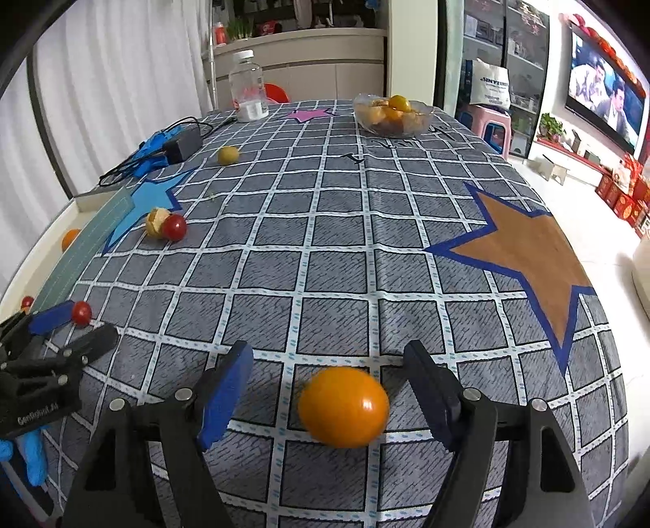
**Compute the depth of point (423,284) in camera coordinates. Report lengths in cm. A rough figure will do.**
Approximately 15 cm.

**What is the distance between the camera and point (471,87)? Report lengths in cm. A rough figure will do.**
Roughly 101 cm from the viewpoint.

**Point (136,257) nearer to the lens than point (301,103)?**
Yes.

